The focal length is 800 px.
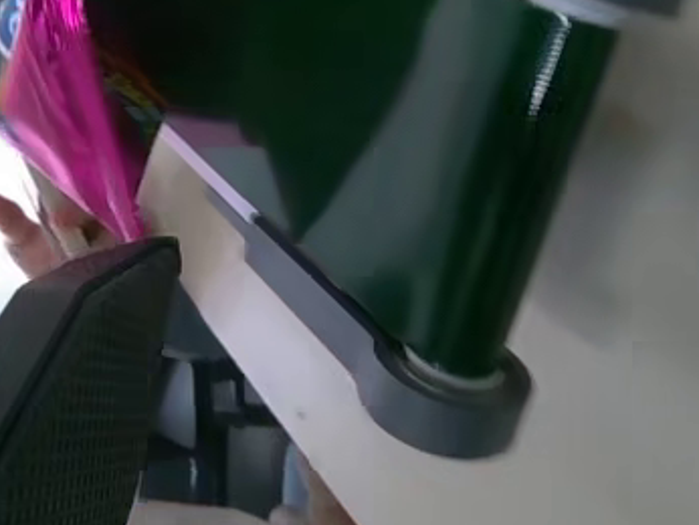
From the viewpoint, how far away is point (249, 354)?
0.368 m

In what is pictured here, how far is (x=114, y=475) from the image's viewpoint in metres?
0.082

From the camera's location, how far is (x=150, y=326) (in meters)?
0.093

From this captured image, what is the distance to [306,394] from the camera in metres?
0.326

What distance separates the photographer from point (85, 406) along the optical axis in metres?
0.075

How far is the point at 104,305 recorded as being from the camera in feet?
0.261
